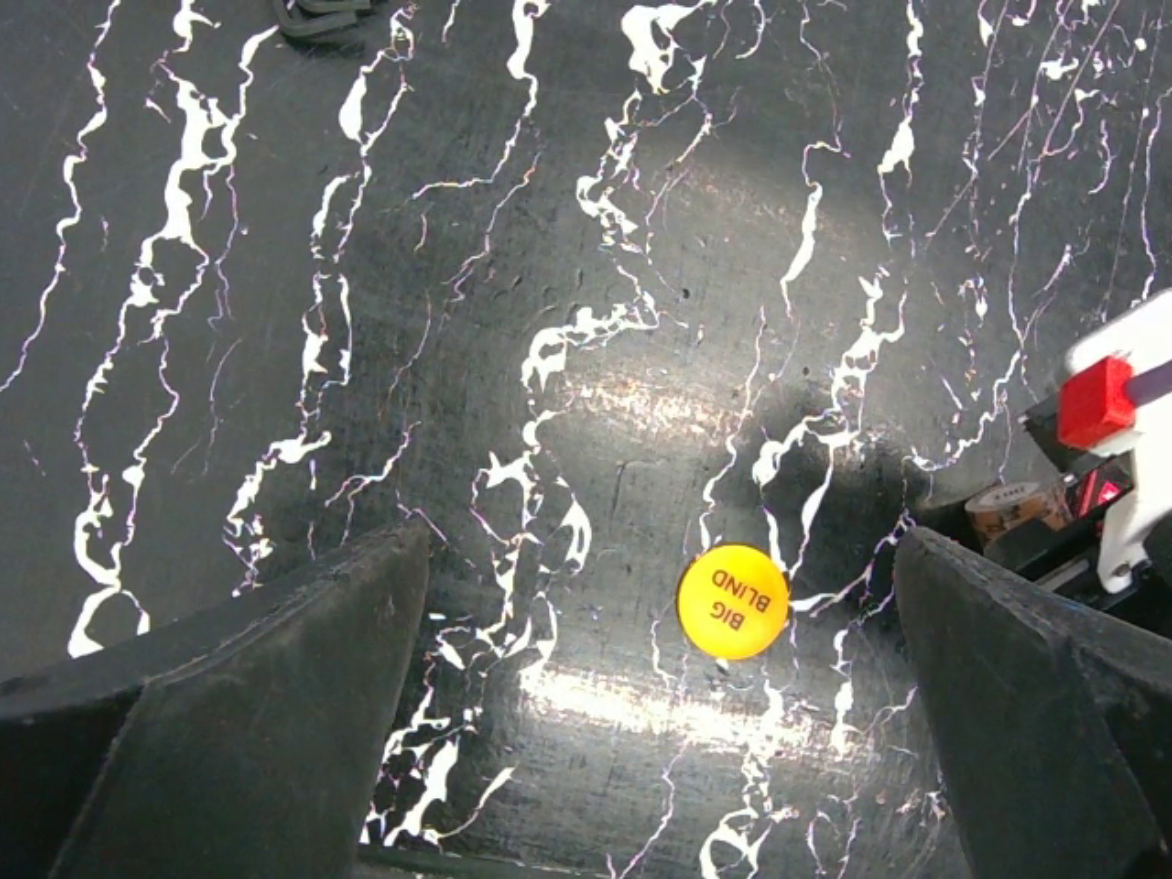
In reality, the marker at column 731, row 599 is 5 centimetres wide.
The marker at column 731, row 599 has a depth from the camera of 34 centimetres.
